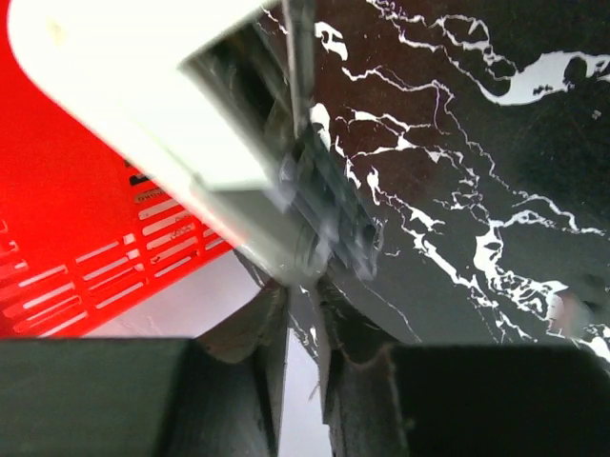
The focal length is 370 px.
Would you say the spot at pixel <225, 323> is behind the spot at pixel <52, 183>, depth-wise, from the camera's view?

no

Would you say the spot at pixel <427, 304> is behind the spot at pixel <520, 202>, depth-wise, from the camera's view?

yes

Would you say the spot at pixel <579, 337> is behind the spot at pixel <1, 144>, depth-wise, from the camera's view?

no

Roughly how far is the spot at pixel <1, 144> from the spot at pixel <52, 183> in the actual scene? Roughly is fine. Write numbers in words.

three centimetres

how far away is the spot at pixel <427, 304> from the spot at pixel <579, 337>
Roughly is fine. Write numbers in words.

eight centimetres

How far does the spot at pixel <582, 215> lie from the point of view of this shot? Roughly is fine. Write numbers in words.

fourteen centimetres

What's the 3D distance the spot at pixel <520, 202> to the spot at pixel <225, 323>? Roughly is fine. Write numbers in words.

fourteen centimetres

